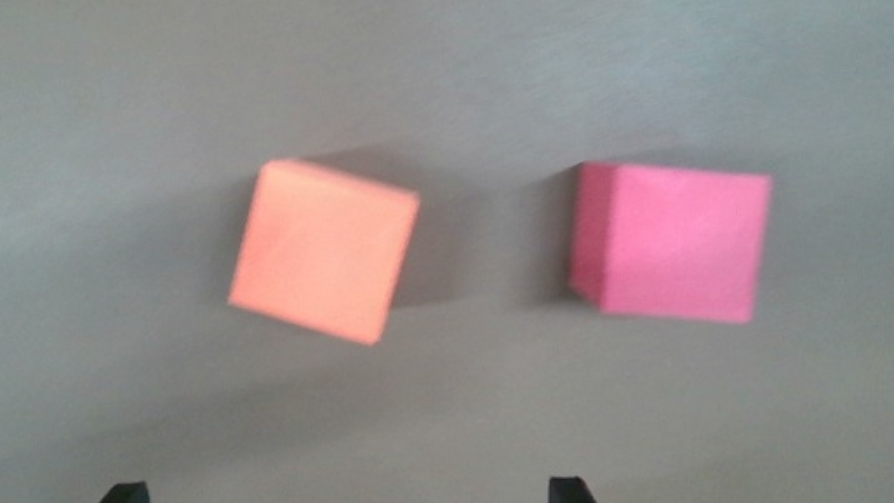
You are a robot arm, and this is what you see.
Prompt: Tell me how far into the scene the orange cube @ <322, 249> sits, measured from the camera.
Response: 26.8 cm.

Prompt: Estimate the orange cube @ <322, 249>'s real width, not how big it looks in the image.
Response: 6.4 cm.

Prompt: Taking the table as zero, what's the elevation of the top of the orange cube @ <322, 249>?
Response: 6.0 cm.

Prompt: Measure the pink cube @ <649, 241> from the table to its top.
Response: 5.8 cm.

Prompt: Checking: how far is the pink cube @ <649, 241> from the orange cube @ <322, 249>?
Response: 12.9 cm.

